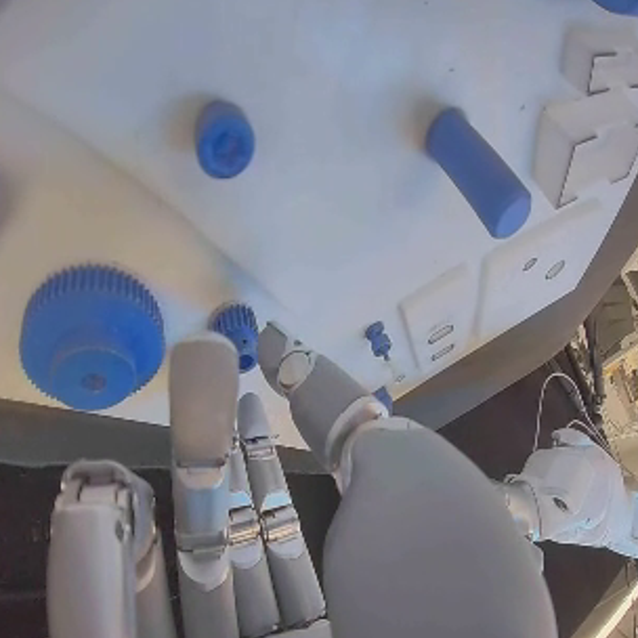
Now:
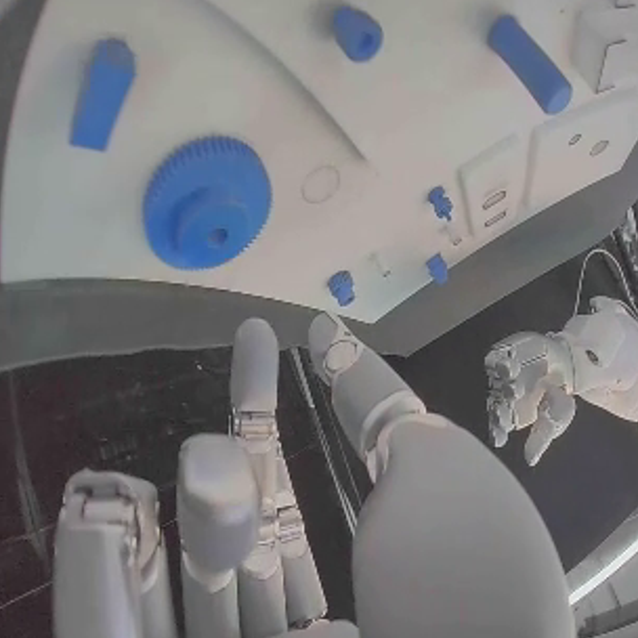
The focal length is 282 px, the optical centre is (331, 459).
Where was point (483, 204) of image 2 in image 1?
[429, 339]
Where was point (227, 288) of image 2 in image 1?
[135, 420]
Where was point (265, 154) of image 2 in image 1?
[155, 286]
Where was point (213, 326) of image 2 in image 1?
[127, 452]
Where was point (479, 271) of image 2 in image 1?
[428, 401]
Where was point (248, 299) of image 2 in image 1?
[163, 431]
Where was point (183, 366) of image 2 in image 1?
hidden
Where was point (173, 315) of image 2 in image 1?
[79, 439]
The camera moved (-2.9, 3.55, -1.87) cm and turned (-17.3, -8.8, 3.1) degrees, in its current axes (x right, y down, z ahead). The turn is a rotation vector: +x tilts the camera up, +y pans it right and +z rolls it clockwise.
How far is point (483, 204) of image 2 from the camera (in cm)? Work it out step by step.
In image 1: (429, 339)
Lens distortion: too large to triangulate
Depth ≈ 18.5 cm
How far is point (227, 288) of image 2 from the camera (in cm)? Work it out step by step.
In image 1: (135, 420)
Lens distortion: too large to triangulate
Depth ≈ 17.7 cm
